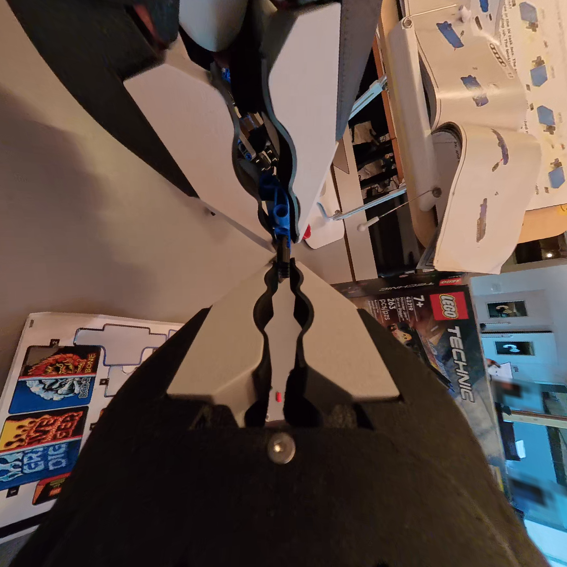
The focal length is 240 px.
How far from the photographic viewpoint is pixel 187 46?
0.272 feet

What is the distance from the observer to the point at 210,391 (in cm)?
6.4

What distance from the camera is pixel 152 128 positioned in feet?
0.25

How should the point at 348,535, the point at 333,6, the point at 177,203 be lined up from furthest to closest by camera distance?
the point at 177,203 > the point at 333,6 > the point at 348,535

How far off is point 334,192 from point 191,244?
1.158 feet

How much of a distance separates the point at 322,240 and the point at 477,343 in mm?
253

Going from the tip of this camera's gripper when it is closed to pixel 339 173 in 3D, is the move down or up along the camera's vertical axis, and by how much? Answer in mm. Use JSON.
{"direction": "up", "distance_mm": 231}

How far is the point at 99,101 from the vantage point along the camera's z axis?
6.7 cm

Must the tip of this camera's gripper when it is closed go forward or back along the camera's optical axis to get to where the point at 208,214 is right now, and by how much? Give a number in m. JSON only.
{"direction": "forward", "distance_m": 0.082}

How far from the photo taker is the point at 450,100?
0.26 metres

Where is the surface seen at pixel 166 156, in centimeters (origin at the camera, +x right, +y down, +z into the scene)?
(-4.1, -4.4, 8.2)

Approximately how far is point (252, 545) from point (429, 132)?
0.35m

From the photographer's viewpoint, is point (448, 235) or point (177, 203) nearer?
point (177, 203)

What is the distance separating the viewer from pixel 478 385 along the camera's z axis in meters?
0.25

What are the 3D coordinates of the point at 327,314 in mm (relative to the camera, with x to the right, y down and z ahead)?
(17, 12, 91)

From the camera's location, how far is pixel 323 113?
87mm

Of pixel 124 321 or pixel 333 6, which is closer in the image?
pixel 333 6

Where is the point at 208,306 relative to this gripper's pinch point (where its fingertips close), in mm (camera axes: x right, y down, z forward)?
(-70, 36, 67)

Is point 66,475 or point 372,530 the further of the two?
point 66,475

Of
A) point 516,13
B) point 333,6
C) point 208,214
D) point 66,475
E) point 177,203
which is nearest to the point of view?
point 333,6

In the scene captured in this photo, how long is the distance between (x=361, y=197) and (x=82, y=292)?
61.8 cm

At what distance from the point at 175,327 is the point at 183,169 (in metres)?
0.14

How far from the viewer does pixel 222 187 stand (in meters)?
0.10

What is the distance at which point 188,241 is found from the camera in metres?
0.21

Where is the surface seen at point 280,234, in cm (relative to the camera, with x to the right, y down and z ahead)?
(-0.2, -2.6, 12.6)

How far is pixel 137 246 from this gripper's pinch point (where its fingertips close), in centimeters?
11.5

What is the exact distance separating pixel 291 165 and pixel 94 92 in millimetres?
66
